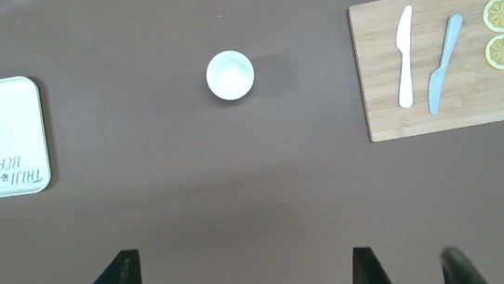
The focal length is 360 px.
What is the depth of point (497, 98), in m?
0.606
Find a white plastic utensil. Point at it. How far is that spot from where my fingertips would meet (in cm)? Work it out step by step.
Where the fingertips would meet: pixel (246, 253), depth ≈ 16.4 cm
White plastic utensil: pixel (403, 34), depth ≈ 61.0 cm
Ahead = object depth − fingertip depth = 61.0 − 16.4 = 44.6 cm
Right of the fingertips ≈ 23.7 cm
Down from the fingertips ≈ -20.9 cm
Straight-line distance = √(ahead² + right² + down²) = √(44.6² + 23.7² + (-20.9)²) = 54.7 cm
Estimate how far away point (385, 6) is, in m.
0.613
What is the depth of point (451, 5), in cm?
60.6
